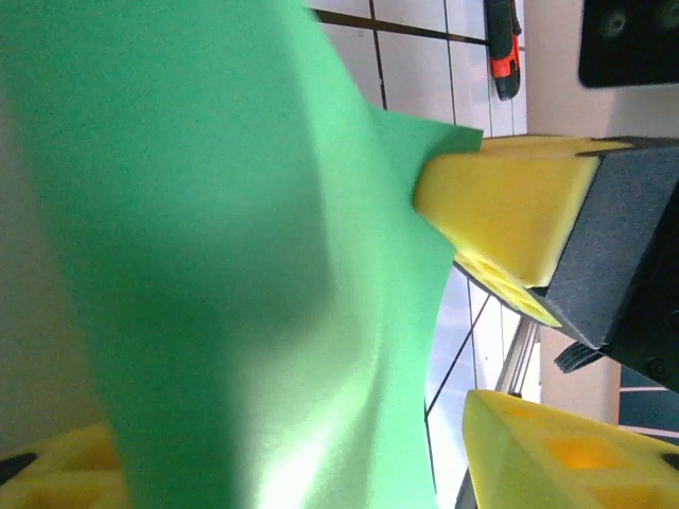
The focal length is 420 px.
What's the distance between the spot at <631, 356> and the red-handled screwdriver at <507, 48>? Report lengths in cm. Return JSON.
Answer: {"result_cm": 28.7}
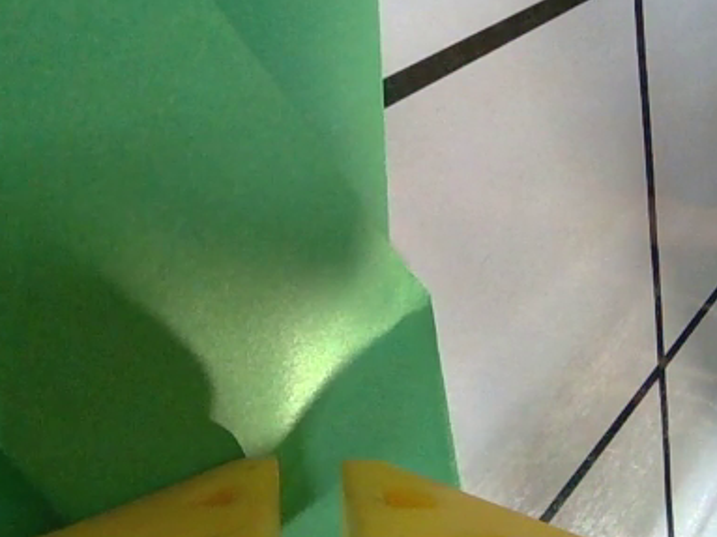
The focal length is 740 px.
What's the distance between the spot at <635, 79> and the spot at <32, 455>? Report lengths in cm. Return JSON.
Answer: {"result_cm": 14.2}
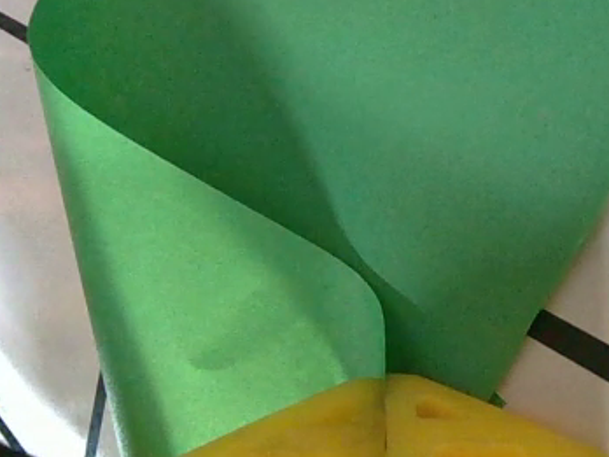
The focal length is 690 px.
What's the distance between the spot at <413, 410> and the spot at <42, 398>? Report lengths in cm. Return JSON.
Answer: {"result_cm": 12.1}
